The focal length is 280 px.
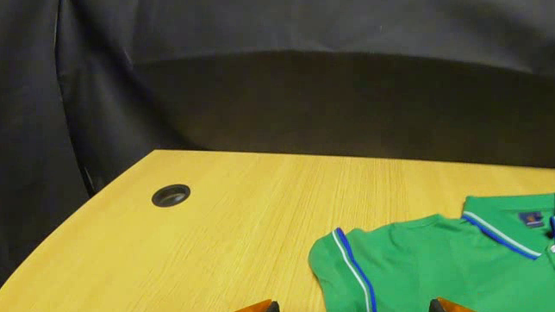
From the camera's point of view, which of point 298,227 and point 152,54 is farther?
point 152,54

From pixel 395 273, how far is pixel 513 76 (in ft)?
1.034

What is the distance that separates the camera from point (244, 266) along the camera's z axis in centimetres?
24.1

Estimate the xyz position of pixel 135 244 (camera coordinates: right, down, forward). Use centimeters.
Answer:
(-17.6, 10.9, 28.1)

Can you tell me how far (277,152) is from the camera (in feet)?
1.409

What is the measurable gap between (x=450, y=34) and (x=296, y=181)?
285mm

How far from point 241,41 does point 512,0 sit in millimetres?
357

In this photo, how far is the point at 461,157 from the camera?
0.339 metres

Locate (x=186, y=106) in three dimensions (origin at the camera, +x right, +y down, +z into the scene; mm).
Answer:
(-151, -88, 425)

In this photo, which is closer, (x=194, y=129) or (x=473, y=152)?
(x=473, y=152)

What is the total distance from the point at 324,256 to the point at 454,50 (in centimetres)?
30.5

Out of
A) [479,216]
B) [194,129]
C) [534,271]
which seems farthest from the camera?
[194,129]

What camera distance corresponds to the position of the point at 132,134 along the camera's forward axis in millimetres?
489

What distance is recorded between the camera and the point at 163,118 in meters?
0.451

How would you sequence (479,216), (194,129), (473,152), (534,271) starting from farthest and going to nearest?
(194,129) → (473,152) → (479,216) → (534,271)

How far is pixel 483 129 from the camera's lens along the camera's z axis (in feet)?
0.993

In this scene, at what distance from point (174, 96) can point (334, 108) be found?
0.257 metres

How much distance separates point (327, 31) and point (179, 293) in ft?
1.174

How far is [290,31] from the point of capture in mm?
319

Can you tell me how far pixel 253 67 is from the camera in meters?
0.360

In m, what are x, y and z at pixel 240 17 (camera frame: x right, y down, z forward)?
(-0.064, -0.205, 0.326)

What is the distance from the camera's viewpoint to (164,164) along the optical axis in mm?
441

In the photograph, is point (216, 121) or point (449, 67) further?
point (216, 121)
